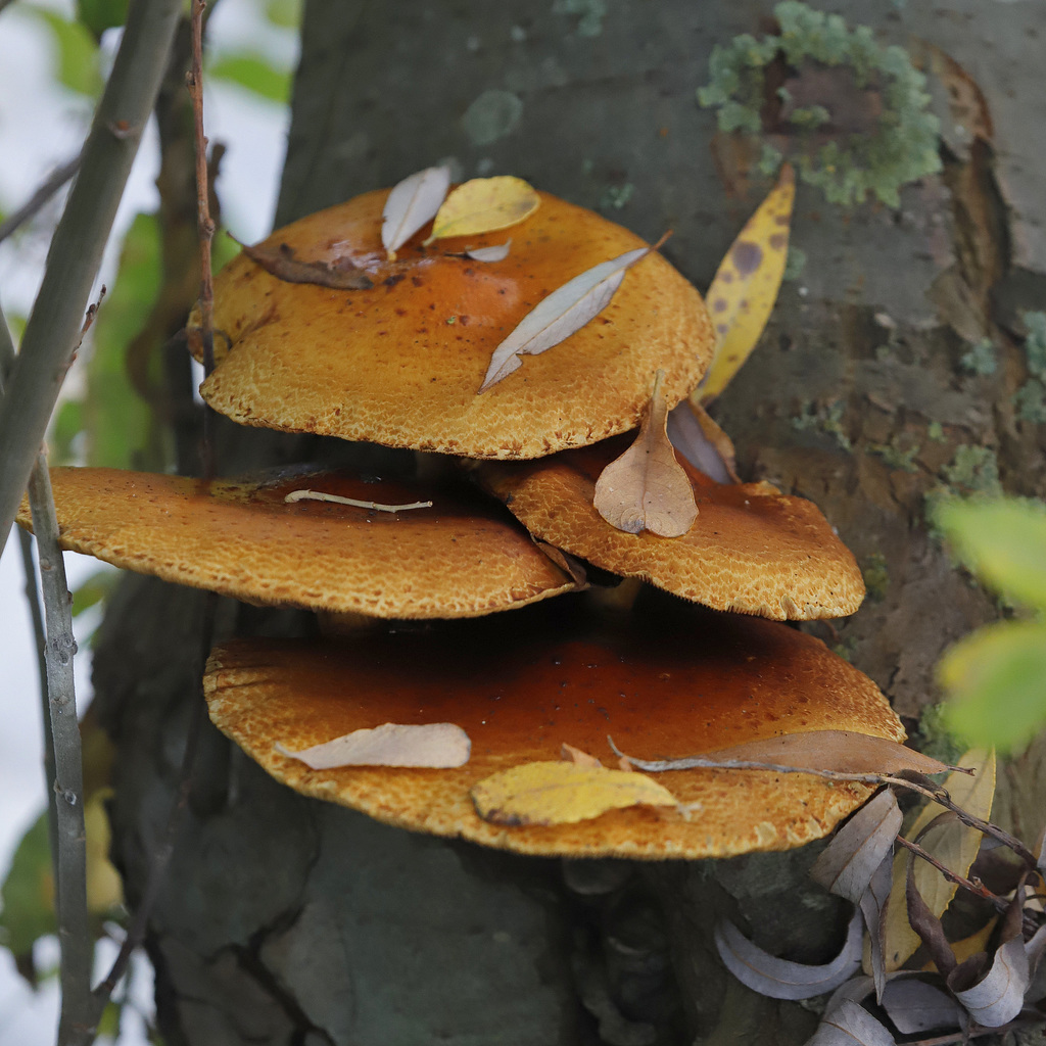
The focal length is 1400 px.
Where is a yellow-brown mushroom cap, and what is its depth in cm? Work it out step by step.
Location: (560, 707)
Opposite edges: (209, 702), (900, 739)
Size in the image = sqrt((900 - 209)^2 + (739 - 702)^2) = 692 px
Physical size: about 12.6 cm
Distance = focal length * physical size / size in the image = 1400 * 12.6 / 692 = 25.5 cm
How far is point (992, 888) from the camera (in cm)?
27.0
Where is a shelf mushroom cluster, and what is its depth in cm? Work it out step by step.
Location: (490, 550)
Opposite edges: (215, 317), (861, 800)
Size in the image = sqrt((861 - 215)^2 + (800 - 317)^2) = 807 px
Physical size: about 14.8 cm
Distance = focal length * physical size / size in the image = 1400 * 14.8 / 807 = 25.7 cm
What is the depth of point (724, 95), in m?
0.328
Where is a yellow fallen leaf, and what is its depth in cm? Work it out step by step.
Location: (747, 285)
Opposite edges: (705, 401), (789, 165)
Size in the image = sqrt((789 - 705)^2 + (401 - 165)^2) = 251 px
Physical size: about 5.6 cm
Distance = focal length * physical size / size in the image = 1400 * 5.6 / 251 = 31.2 cm
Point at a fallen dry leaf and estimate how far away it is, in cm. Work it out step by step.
Location: (809, 755)
Opposite edges: (617, 752), (956, 768)
Size in the image = sqrt((956 - 617)^2 + (768 - 752)^2) = 339 px
Physical size: about 5.8 cm
Distance = focal length * physical size / size in the image = 1400 * 5.8 / 339 = 24.0 cm
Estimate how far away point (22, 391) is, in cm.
19.9
